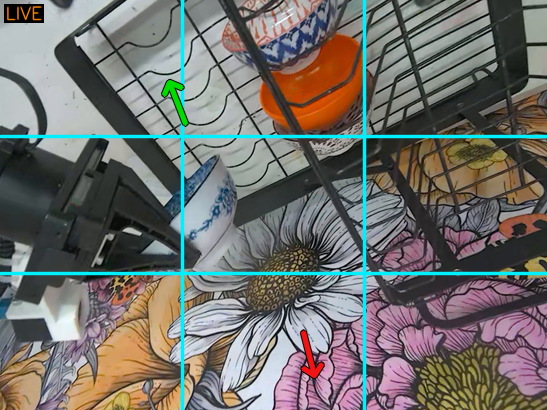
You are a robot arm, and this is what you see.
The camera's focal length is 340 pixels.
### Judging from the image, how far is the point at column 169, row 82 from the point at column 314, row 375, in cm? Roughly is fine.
~34 cm

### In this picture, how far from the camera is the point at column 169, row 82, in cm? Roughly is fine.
~38 cm

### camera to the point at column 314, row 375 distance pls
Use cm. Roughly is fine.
~35 cm

